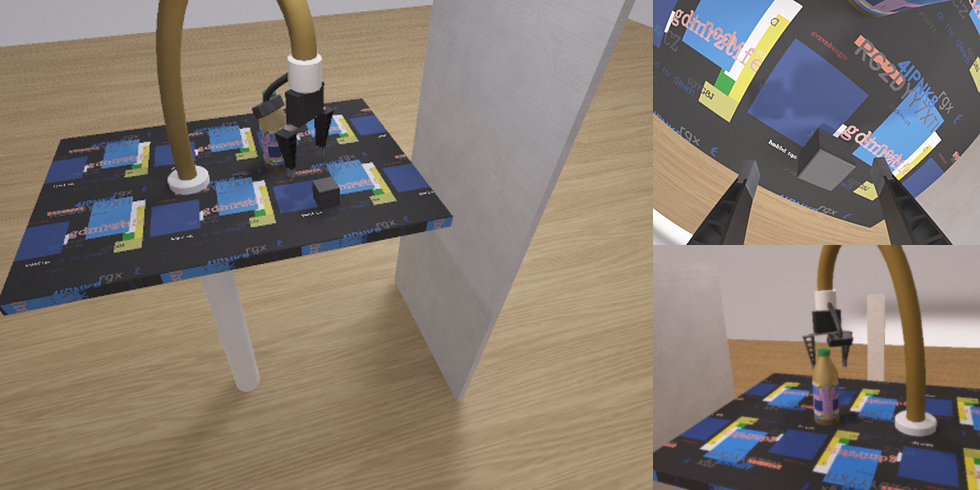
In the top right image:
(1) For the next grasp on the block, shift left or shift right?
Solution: right
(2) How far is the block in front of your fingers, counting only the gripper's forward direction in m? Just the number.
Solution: 0.035
